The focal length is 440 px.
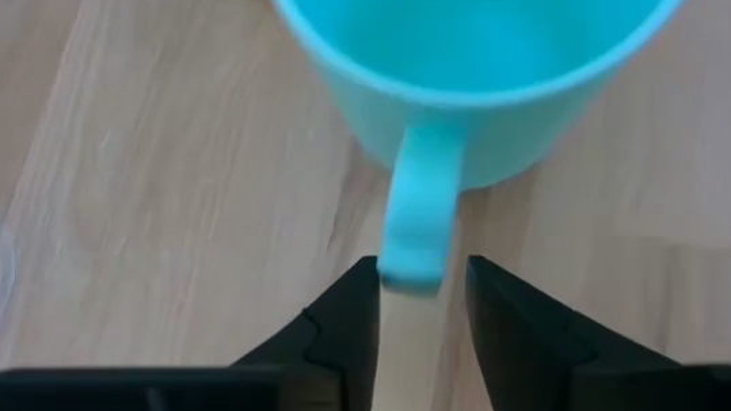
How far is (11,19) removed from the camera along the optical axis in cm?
21.1

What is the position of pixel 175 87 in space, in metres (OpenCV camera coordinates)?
(-0.081, -0.051, 0.191)

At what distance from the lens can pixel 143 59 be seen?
0.20 m

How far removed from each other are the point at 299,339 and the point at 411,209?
32mm

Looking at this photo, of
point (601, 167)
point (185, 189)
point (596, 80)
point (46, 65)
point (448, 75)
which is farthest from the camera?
point (46, 65)

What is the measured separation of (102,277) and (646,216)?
8.25 inches

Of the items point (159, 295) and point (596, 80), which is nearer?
point (596, 80)

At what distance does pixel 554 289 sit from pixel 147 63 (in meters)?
0.19

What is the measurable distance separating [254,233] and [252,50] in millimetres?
79

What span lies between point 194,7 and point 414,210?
169 mm

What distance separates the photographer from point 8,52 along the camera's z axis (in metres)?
0.21

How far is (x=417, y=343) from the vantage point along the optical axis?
0.16 meters

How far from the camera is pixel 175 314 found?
0.563 feet

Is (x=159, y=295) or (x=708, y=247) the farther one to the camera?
(x=159, y=295)

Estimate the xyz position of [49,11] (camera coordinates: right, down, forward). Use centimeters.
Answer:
(-14.7, -9.1, 20.9)

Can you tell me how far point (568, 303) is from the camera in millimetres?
151

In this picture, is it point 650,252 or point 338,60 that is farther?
point 650,252

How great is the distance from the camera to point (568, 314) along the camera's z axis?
0.07 meters

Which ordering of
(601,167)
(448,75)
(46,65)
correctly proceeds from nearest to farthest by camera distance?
(448,75)
(601,167)
(46,65)

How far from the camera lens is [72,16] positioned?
207 mm

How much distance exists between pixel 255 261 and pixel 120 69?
0.355ft

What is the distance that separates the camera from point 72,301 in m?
0.18

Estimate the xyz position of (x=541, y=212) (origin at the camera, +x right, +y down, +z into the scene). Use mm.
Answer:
(65, 3, 159)
